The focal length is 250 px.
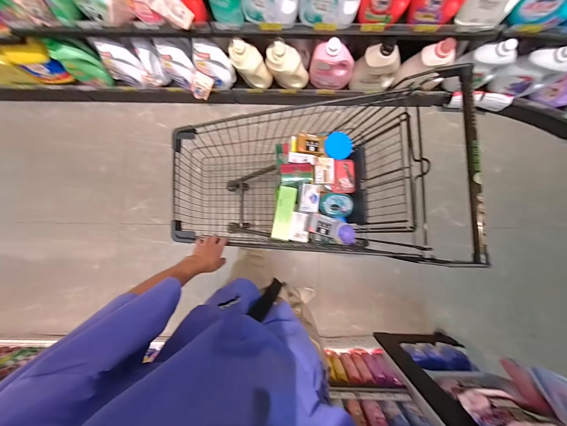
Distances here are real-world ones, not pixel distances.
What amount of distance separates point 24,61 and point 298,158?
1.548 meters

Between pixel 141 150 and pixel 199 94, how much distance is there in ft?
1.681

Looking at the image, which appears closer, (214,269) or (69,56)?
(214,269)

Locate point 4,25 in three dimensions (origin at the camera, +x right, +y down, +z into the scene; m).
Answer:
(-1.221, -0.820, 1.098)

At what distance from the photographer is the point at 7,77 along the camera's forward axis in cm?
140.6

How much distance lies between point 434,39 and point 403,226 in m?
0.931

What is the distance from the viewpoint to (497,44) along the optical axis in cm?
108.1

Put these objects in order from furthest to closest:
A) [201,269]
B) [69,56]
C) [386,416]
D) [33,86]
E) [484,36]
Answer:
1. [33,86]
2. [69,56]
3. [484,36]
4. [386,416]
5. [201,269]

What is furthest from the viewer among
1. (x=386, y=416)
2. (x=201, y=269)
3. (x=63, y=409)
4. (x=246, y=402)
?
(x=386, y=416)

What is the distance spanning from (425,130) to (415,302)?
1.039 metres

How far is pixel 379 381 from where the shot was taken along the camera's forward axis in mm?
1048

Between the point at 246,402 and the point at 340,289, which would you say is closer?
the point at 246,402

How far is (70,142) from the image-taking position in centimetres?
156.7

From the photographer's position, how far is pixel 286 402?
0.357 m

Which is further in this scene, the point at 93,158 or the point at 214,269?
the point at 93,158

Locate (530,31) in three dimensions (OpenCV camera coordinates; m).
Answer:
(1.000, -0.734, 1.013)

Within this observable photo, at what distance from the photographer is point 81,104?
1.540 m

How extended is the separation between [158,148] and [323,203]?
1.176 metres

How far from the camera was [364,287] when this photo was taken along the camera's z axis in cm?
151.5

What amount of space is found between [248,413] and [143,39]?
152.1cm

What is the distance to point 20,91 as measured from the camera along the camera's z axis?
1501 mm

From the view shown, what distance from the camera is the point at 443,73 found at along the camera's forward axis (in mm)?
642

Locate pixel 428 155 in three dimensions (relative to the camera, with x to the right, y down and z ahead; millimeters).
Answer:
(905, -360, 1559)
